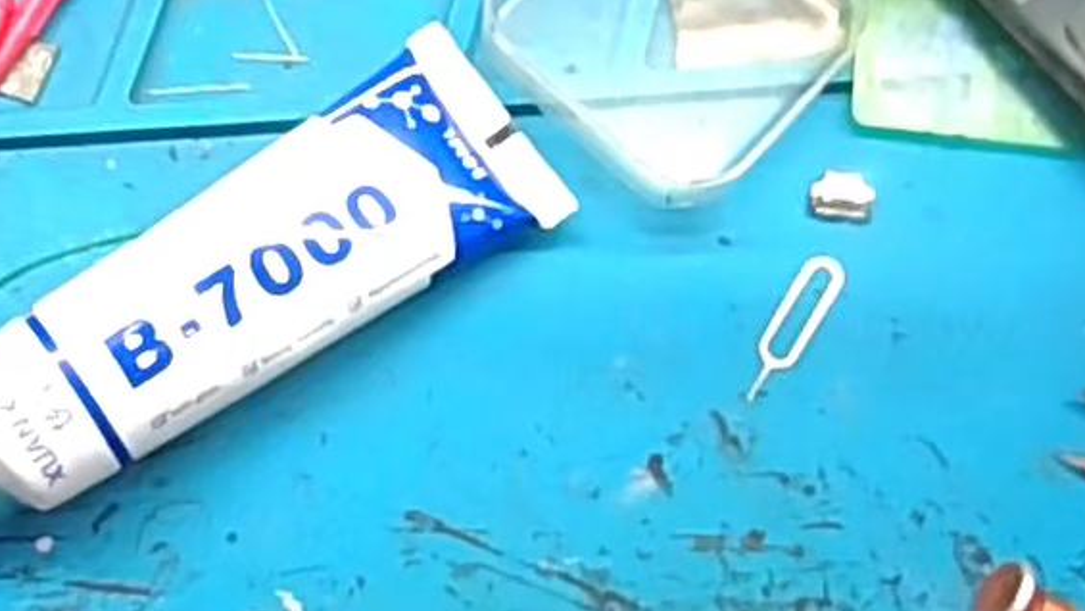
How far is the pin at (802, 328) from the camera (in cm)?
25.5
